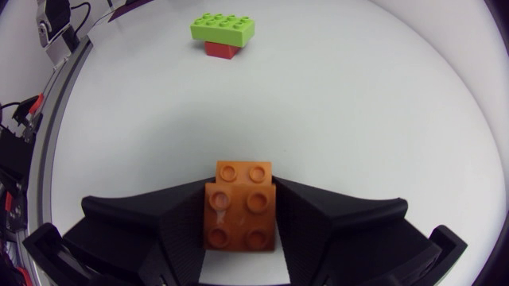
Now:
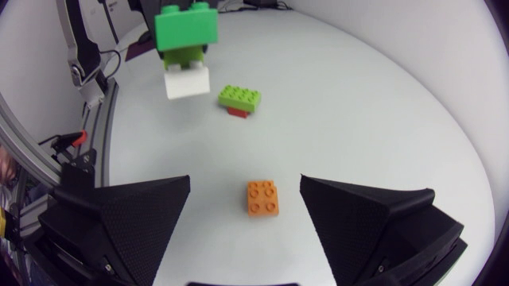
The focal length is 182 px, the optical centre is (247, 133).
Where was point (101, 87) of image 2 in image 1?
[68, 45]
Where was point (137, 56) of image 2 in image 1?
[122, 15]
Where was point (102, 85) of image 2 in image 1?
[71, 42]
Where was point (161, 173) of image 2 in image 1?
[101, 141]
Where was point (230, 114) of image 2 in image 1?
[209, 56]
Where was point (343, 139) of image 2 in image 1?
[380, 100]
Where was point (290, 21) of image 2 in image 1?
out of view
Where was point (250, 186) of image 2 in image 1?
[219, 168]
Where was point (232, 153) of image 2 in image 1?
[202, 109]
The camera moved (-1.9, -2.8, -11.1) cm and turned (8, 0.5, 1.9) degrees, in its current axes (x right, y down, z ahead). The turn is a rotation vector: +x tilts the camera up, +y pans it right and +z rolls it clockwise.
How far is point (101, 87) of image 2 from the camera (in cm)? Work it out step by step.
Match in image 1: (68, 45)
Lens distortion: too large to triangulate
Estimated depth ≈ 32.2 cm
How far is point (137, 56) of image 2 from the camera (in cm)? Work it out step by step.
Match in image 1: (122, 15)
Lens distortion: too large to triangulate
Estimated depth ≈ 55.0 cm
